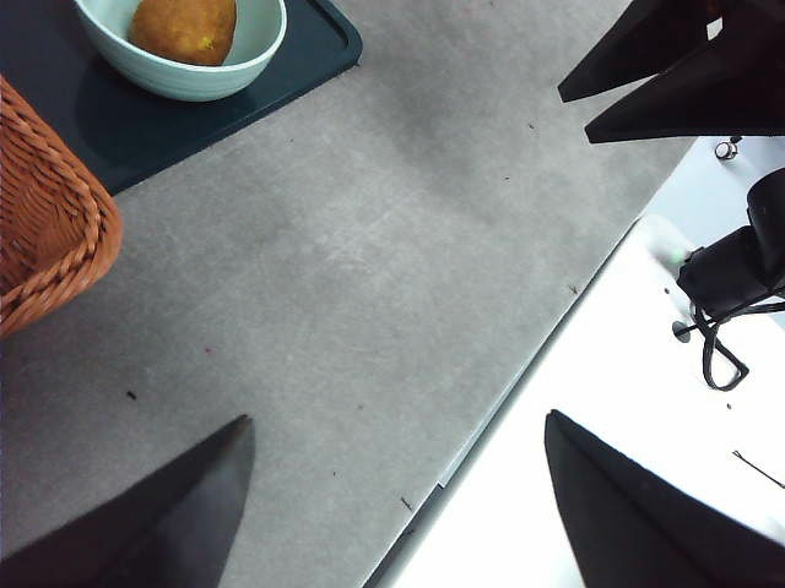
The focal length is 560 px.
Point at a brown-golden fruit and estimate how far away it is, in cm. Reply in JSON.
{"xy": [185, 27], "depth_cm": 32.9}
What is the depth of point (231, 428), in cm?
11.3
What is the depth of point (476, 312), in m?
0.39
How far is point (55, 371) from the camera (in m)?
0.27
